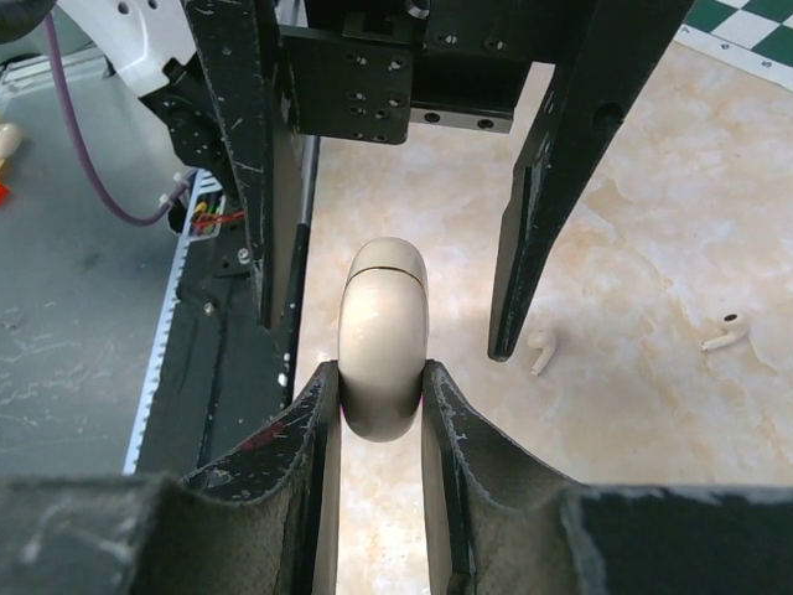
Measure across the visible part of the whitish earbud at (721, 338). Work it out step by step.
True span ~ 2.8 cm
Edges: (710, 350), (744, 316)
Span in pixels = sqrt((744 - 710)**2 + (350 - 316)**2) = 48 px
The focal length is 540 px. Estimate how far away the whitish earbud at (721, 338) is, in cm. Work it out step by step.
Distance = focal length * true span / span in pixels = 540 * 2.8 / 48 = 31.5 cm
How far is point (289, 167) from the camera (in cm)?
17.1
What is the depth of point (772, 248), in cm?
35.0
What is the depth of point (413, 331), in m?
0.129
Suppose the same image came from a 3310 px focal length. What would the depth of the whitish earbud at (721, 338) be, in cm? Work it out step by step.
Distance = focal length * true span / span in pixels = 3310 * 2.8 / 48 = 193.1 cm
